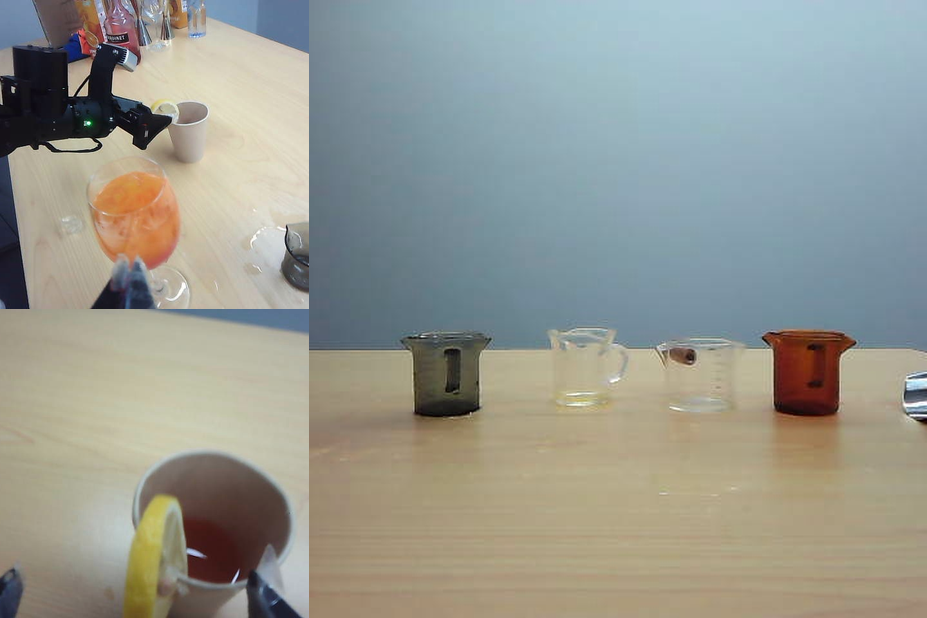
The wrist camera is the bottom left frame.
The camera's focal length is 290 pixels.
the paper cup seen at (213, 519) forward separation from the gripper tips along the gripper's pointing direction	0.084 m.
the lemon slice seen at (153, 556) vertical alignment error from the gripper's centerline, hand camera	Up by 0.010 m.
